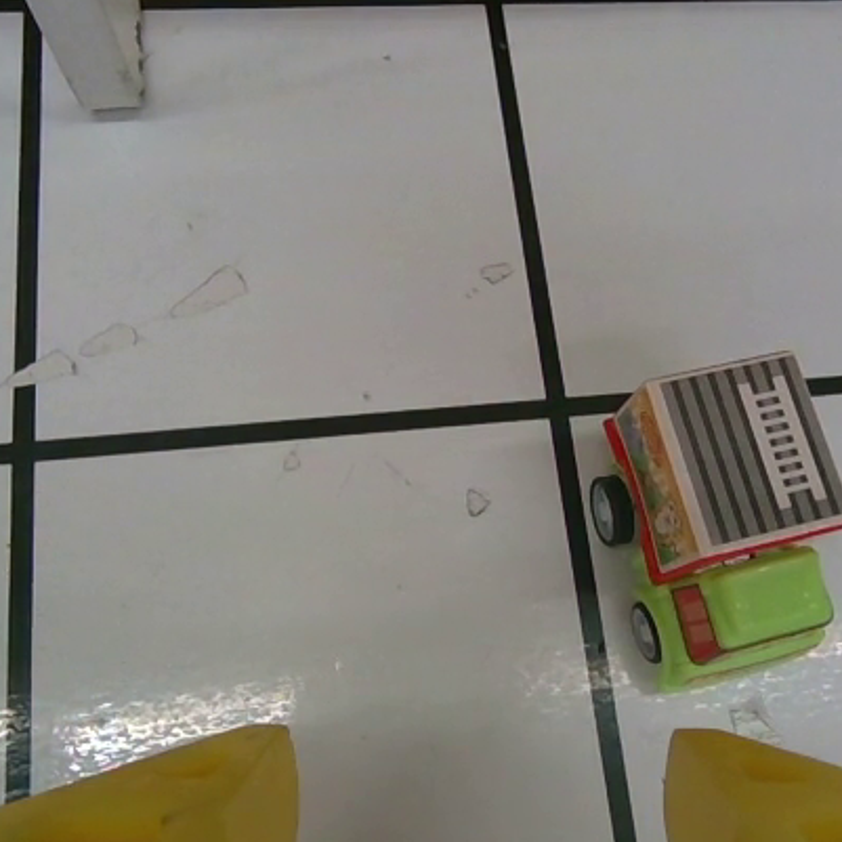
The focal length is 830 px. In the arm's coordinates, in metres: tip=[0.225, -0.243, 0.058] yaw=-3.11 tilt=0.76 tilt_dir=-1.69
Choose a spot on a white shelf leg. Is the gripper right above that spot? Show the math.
White shelf leg: at (85, 30)
Where the gripper would land: (435, 748)
Offset right in the image ≈ -0.067 m
Offset up in the image ≈ 0.123 m
Image right, in the arm's axes = (cos(yaw), sin(yaw)) = (cos(-3.11), sin(-3.11)) = (-1.000, -0.032)
Image up, in the arm's axes = (-sin(yaw), cos(yaw)) = (0.032, -1.000)
Move = offset right × image right + offset up × image up = -0.067 × (-1.000, -0.032) + 0.123 × (0.032, -1.000) = (0.071, -0.121) m
New position = tip + move = (0.225, -0.243) + (0.071, -0.121) = (0.296, -0.364) m
Length of the move = √(0.071² + (-0.121)²) = 0.140 m
Lined up (within 0.02 m)? 0.140 ≥ 0.02, so no
